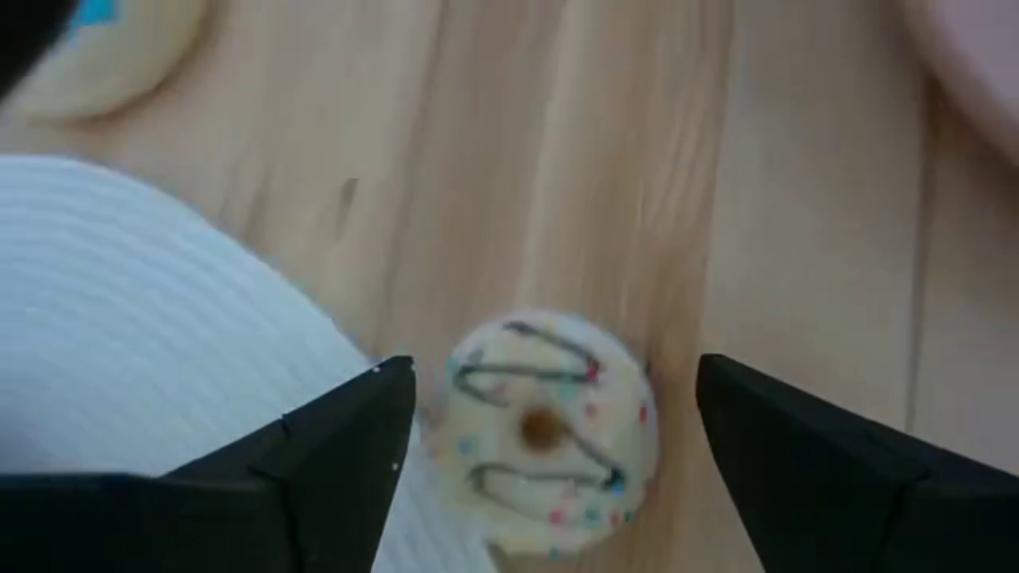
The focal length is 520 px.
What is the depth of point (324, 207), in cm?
13.7
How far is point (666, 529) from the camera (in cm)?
11.0
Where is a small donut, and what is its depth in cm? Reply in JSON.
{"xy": [543, 436], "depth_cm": 10.0}
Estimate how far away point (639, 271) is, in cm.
12.0
